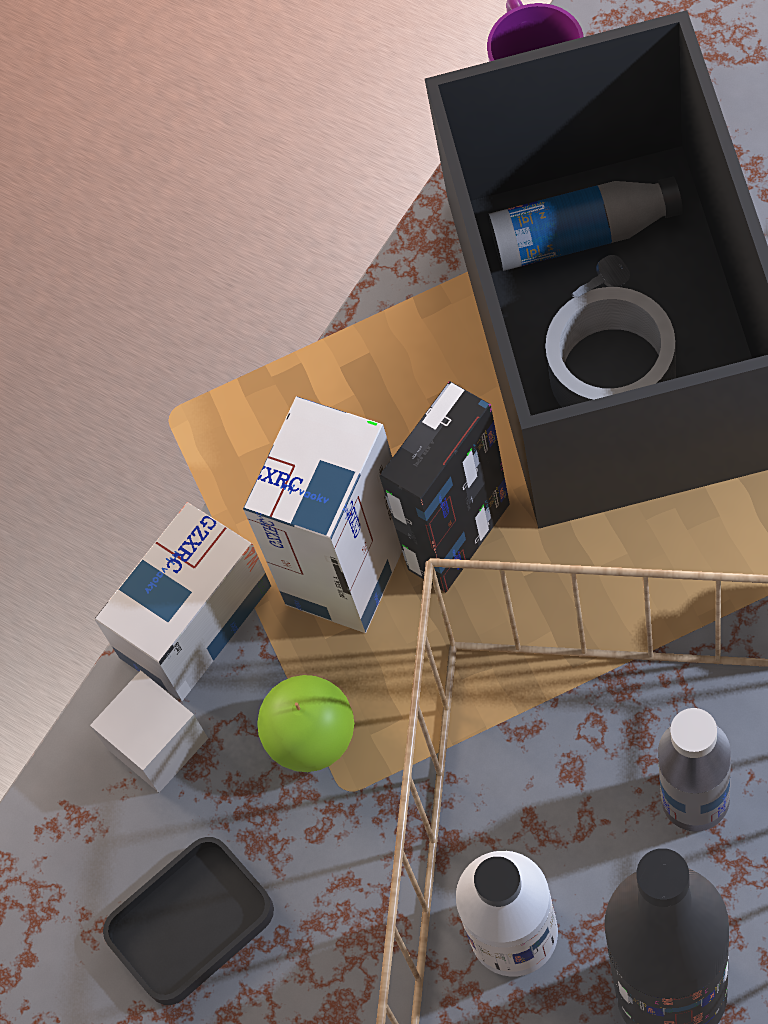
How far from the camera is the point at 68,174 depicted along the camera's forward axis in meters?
3.088

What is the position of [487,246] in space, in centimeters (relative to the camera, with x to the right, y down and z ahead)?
(8.2, -21.1, 187.9)

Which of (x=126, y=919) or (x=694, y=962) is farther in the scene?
(x=126, y=919)

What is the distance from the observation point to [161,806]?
5.661ft

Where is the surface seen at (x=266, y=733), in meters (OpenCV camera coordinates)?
(-0.083, 0.157, 1.682)

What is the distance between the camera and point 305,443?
163.0 cm

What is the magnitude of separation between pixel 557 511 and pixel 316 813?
28.5 centimetres

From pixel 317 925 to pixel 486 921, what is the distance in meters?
0.173

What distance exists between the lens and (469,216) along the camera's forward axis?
1698mm

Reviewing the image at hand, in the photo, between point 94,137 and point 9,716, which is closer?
point 9,716

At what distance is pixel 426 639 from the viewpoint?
5.223ft

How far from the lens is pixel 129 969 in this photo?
1662 millimetres

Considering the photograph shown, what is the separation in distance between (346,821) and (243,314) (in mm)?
1358

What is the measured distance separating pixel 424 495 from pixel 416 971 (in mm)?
325

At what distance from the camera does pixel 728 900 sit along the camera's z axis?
64.75 inches

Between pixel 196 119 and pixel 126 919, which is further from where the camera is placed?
pixel 196 119

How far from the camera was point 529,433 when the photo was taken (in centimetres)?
163.2
